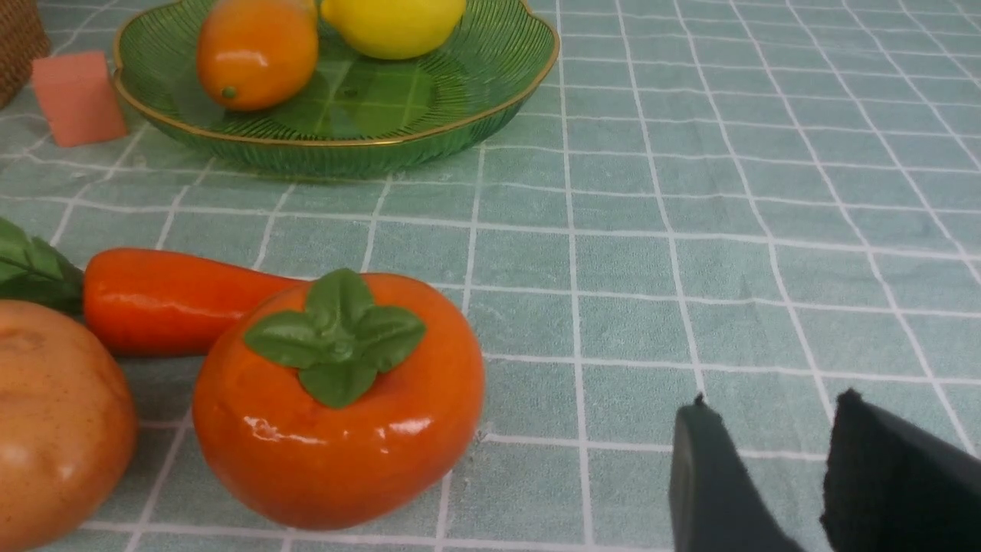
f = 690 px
- Is the basket at [25, 43] closer to the left or right edge of the photo?
- Left
- If the image were cropped to keep only x < width / 2, would the part of the basket at [25, 43] be cut out?
- No
- If you were moving the persimmon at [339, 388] instead, would you move it right or left, as the camera sees it, to put it dead centre?
- Right
- If a portrait-mode effect kept the foreground crisp and blurred the background, which of the persimmon or the yellow lemon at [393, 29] would end up blurrier?
- The yellow lemon
- If the rule is 'grab the persimmon unless it is closer to the camera than the yellow lemon', should the persimmon be grabbed?
- No
